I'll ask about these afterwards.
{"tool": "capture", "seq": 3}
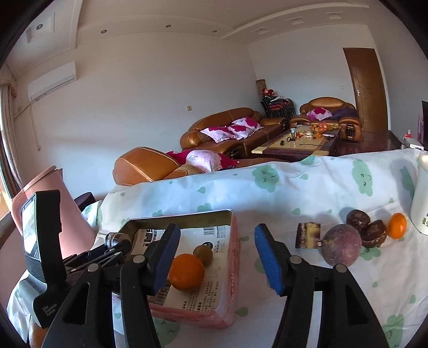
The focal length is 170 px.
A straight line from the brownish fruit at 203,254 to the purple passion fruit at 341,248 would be 0.17 metres long.
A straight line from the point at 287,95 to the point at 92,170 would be 4.53 metres long.
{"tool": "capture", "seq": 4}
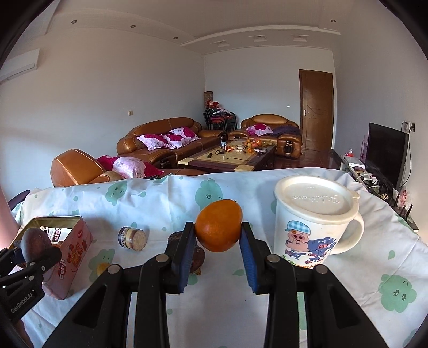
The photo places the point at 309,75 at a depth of 2.93 metres.
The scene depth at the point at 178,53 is 2.98 metres.
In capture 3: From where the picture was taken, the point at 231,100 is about 3.32 metres away.
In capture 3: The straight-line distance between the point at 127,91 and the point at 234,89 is 2.40 metres.
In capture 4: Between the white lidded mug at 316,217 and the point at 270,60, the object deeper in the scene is the point at 270,60.
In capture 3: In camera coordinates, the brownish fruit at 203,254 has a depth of 0.20 metres.
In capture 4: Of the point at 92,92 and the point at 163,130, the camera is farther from the point at 163,130.
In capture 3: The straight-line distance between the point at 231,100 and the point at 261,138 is 1.44 metres.
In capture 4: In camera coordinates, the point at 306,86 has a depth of 3.08 metres.
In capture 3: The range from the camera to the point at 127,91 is 1.93 metres.
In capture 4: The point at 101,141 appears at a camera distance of 2.08 metres.
